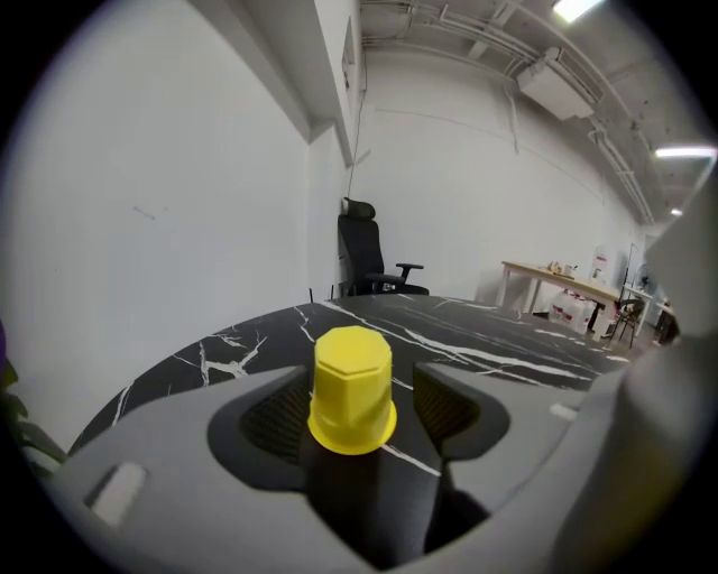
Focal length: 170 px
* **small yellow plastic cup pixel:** <352, 386>
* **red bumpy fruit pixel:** not visible
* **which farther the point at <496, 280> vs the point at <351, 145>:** the point at <496, 280>
